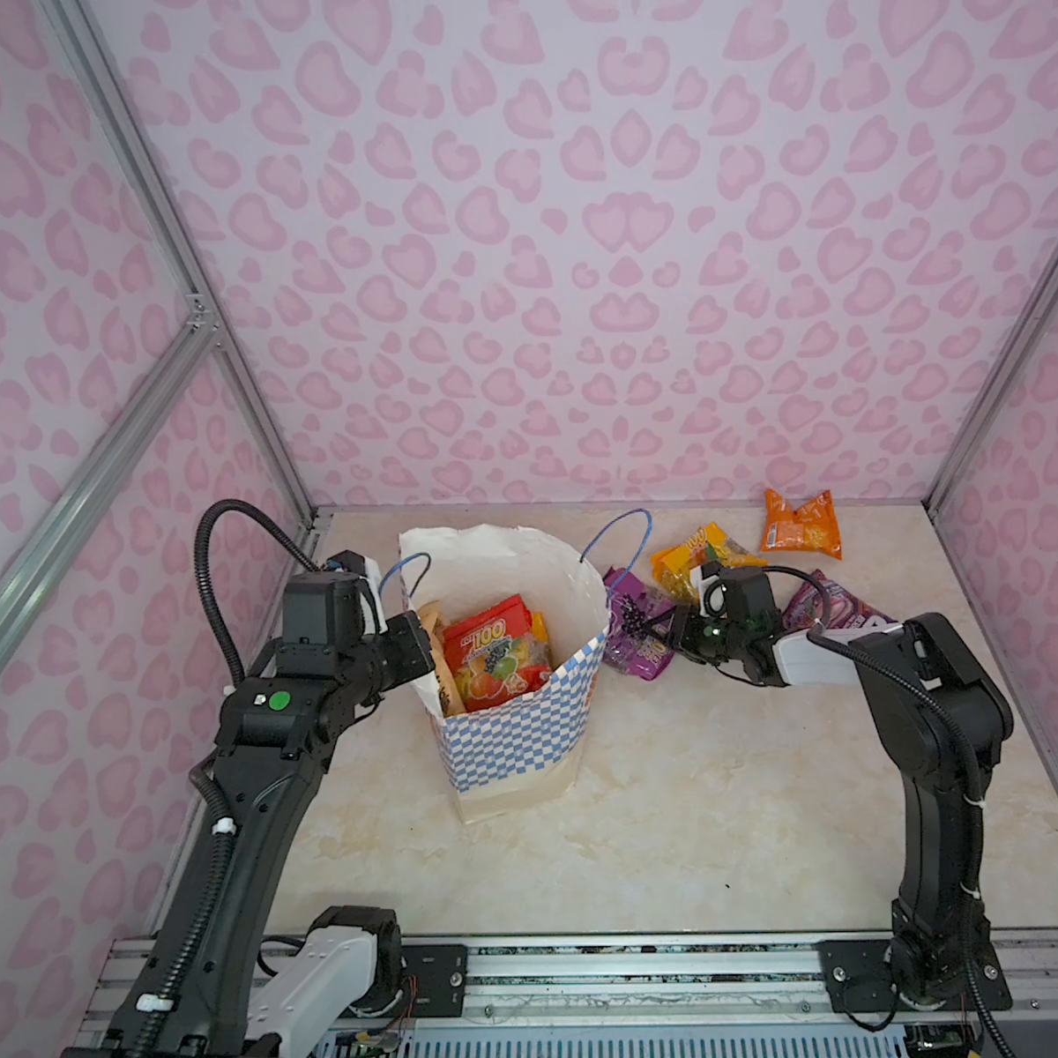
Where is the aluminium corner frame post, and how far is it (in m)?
(129, 129), 0.757 m
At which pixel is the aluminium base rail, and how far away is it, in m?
(532, 985), 0.756 m
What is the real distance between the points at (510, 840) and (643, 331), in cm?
74.8
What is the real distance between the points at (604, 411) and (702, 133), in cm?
41.6
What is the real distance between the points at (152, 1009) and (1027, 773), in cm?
101.8
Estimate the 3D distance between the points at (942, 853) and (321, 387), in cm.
103.3
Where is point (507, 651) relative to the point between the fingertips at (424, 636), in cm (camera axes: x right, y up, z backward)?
8.5, -3.0, -9.3
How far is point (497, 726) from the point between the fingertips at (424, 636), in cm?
13.6
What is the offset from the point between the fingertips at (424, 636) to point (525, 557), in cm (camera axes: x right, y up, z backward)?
10.7, 9.2, -11.5
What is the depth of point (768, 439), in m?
1.161
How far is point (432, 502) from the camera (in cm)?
125.0
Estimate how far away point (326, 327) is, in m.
0.981
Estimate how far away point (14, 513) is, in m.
0.657
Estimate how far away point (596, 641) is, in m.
0.741
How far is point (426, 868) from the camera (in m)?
0.831
